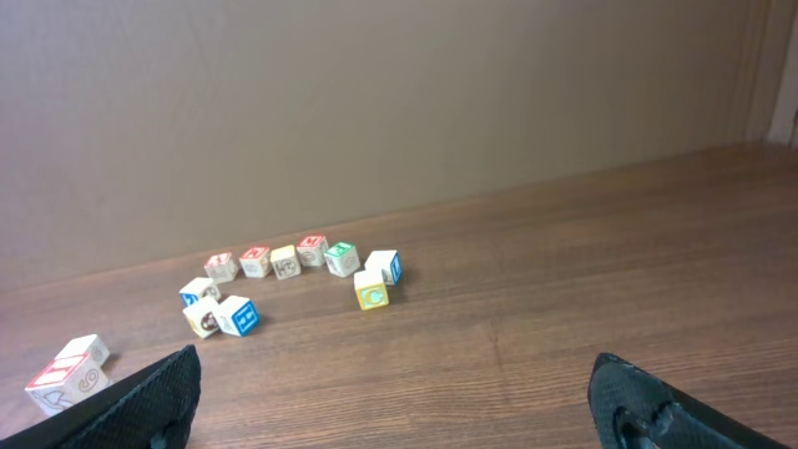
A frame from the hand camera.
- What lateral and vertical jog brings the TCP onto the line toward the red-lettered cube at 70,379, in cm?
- 23 centimetres to the left; 15 centimetres down
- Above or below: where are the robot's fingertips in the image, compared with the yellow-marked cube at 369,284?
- Below
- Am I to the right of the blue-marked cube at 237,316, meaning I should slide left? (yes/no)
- Yes
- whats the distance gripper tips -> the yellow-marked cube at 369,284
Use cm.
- 33 centimetres
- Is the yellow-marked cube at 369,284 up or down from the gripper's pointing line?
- Down
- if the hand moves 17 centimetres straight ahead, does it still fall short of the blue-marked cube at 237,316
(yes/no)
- Yes
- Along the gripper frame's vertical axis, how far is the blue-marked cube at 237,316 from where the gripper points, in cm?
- 19 centimetres down
